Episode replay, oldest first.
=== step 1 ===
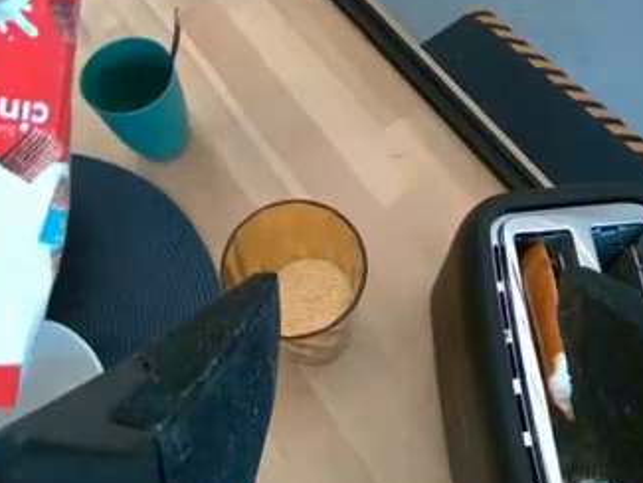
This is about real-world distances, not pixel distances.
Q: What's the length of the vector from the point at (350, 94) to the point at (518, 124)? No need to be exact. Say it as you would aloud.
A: Ninety-five centimetres
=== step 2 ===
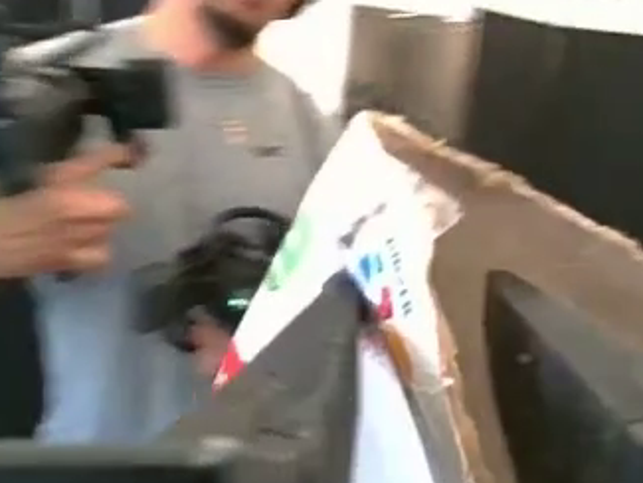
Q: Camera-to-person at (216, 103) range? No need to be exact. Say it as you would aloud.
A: Seventy-four centimetres
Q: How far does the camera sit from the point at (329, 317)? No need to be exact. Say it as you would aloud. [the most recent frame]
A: Nine centimetres
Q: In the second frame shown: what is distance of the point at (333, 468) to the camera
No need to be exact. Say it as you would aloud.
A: Seven centimetres
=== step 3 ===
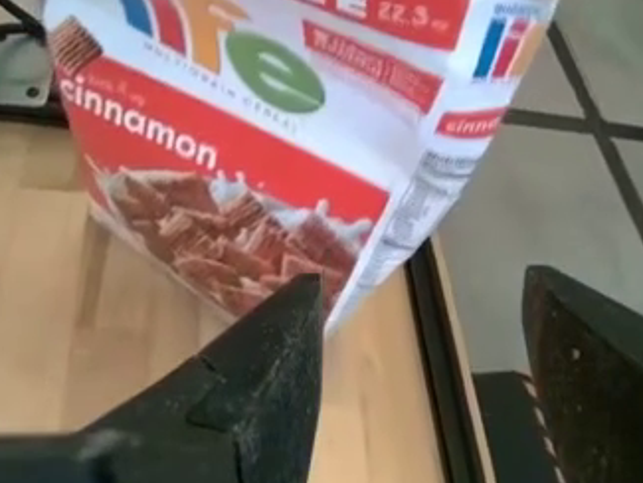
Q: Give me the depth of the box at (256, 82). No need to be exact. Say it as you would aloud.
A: Twenty-seven centimetres
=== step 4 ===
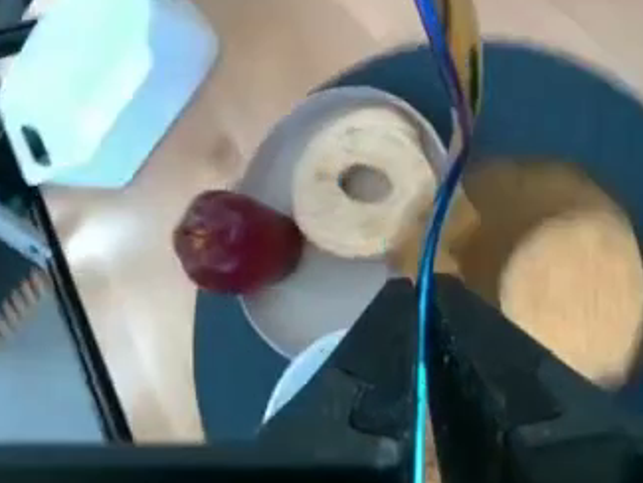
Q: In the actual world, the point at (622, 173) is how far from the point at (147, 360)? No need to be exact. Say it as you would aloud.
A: Forty-one centimetres
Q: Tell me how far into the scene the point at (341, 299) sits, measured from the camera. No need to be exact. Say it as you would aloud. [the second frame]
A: Nine centimetres
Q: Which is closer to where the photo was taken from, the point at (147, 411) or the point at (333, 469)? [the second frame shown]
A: The point at (333, 469)
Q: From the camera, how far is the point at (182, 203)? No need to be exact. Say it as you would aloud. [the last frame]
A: Fifty-six centimetres
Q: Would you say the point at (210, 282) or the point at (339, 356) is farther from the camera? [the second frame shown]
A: The point at (210, 282)
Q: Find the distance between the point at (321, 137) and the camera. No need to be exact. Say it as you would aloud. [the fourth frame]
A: Forty-four centimetres
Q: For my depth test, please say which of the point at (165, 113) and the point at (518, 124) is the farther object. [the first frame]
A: The point at (518, 124)
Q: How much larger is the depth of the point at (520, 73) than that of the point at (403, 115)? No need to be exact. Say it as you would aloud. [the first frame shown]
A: Ninety-one centimetres
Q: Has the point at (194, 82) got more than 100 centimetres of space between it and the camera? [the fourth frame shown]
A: Nope
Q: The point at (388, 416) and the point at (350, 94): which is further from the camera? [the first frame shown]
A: The point at (350, 94)
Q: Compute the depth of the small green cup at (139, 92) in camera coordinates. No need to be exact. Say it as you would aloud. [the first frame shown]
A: Fifty-seven centimetres
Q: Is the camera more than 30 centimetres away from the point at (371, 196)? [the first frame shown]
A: Yep
